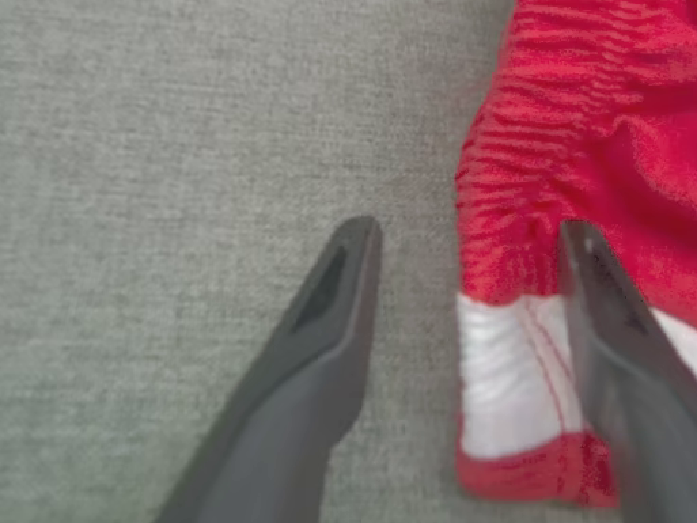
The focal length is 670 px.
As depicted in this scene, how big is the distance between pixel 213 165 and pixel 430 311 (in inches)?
1.97

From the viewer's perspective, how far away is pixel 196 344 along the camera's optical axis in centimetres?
11.6

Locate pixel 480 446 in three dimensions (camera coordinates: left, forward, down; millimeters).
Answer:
(-20, 102, 28)

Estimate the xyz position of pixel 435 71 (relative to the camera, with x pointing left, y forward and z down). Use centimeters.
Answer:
(-2.0, 14.9, -4.4)

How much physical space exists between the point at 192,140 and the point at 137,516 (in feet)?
0.219

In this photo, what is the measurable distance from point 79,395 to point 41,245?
0.092 ft

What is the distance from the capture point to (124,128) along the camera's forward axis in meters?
0.136

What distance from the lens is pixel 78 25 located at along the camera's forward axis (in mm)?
149

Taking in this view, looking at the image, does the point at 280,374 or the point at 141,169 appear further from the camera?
the point at 141,169

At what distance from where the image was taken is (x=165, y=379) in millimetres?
113

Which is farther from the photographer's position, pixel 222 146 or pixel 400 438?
pixel 222 146

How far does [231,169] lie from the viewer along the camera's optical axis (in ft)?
0.434

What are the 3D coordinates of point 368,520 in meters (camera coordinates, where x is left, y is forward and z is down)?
(-0.004, 0.104, 0.038)

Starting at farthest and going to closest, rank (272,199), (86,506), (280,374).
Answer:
(272,199) → (86,506) → (280,374)

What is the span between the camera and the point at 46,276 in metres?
0.121

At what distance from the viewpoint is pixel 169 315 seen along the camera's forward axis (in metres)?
0.118

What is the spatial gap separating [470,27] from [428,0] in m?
0.014

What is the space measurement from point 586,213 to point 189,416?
0.071 metres

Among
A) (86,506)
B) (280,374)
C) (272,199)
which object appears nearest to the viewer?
(280,374)

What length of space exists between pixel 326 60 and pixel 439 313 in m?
0.065

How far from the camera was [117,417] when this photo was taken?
110mm

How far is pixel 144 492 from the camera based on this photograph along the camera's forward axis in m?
0.105

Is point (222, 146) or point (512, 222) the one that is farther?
point (222, 146)
